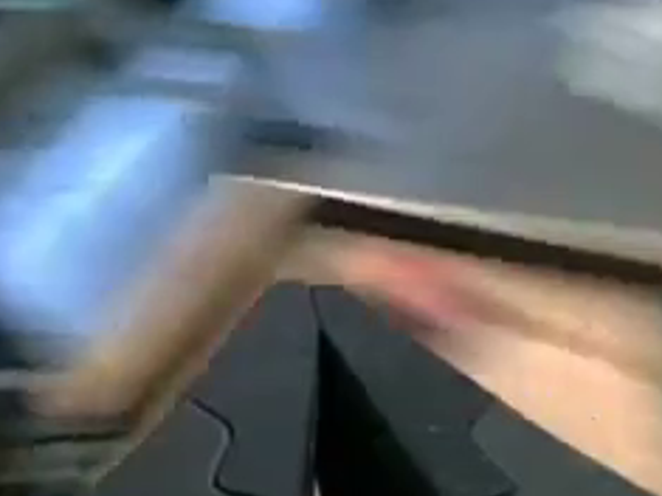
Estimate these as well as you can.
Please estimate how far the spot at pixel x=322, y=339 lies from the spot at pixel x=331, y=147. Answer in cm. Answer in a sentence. The spot at pixel x=322, y=339 and the spot at pixel x=331, y=147 sit about 253.9 centimeters from each other.
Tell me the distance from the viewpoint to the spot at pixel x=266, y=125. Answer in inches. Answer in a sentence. The spot at pixel x=266, y=125 lies at roughly 113.9 inches from the camera.
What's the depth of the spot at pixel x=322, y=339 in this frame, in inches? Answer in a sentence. Relative to the camera, the spot at pixel x=322, y=339 sits at a depth of 3.5 inches.
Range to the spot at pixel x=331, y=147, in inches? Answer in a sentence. From where the picture was taken, the spot at pixel x=331, y=147 is about 102.8 inches away.
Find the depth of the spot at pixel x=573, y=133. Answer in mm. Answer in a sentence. Looking through the camera, the spot at pixel x=573, y=133 is about 2081 millimeters away.
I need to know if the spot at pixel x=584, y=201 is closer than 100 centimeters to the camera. nope
